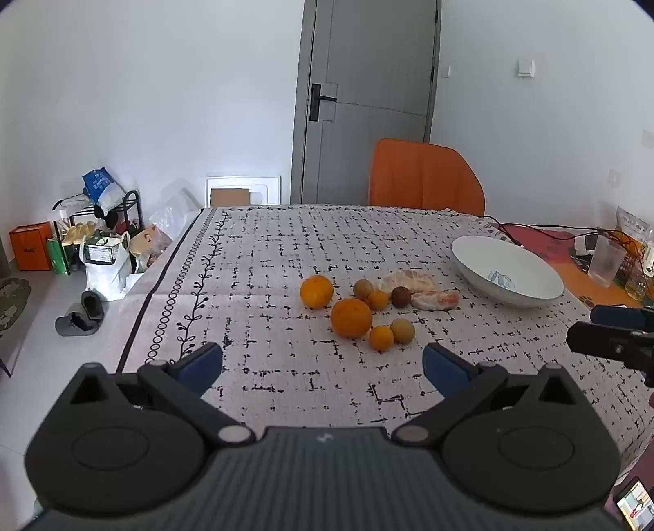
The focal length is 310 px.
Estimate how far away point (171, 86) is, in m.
1.381
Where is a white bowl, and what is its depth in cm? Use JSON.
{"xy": [502, 270], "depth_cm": 46.5}
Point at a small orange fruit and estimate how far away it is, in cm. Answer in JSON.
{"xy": [316, 290], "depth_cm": 33.9}
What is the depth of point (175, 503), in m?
0.035
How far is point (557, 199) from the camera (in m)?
0.884
